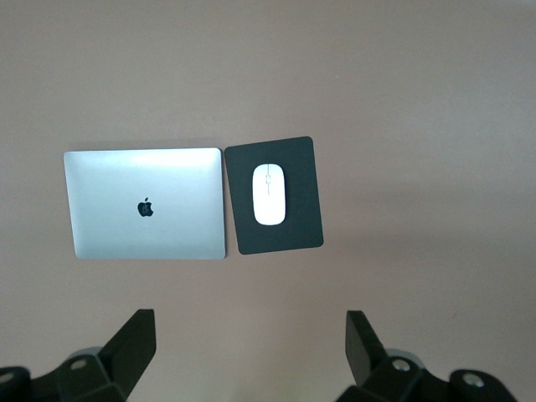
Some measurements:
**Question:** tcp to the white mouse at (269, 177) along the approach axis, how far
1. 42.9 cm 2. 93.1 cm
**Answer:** 1.

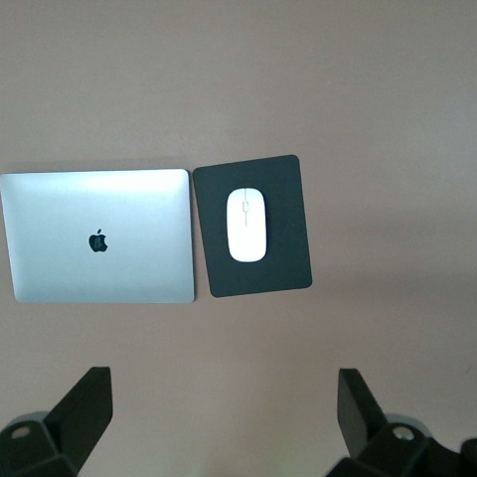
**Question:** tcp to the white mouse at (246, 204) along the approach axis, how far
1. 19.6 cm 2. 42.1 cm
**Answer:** 2.

